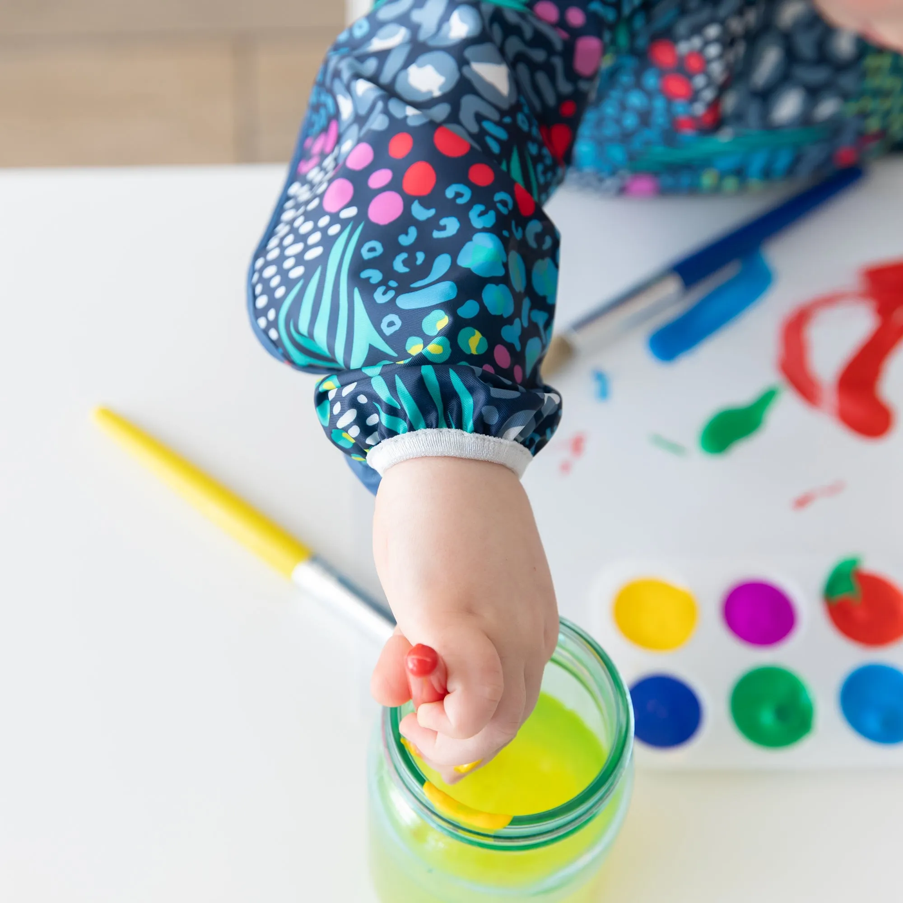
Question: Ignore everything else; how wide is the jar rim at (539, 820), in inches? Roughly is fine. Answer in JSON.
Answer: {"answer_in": 3}

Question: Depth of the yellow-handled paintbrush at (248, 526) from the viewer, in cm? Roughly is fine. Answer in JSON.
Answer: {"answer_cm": 58}

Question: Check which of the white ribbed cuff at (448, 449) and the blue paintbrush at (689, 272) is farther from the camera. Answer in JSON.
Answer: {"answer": "blue paintbrush"}

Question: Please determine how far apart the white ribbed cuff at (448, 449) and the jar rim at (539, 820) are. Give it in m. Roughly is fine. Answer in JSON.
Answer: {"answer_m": 0.12}

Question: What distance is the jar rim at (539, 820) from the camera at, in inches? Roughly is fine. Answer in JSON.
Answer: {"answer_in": 18}

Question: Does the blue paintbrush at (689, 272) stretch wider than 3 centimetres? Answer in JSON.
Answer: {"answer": false}

